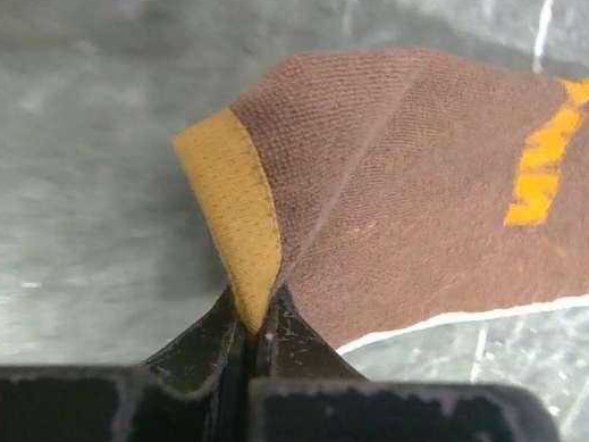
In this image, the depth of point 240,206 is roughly 12.7 centimetres.
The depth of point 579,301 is 31.6 centimetres.
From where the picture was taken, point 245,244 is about 12.5 centimetres away.
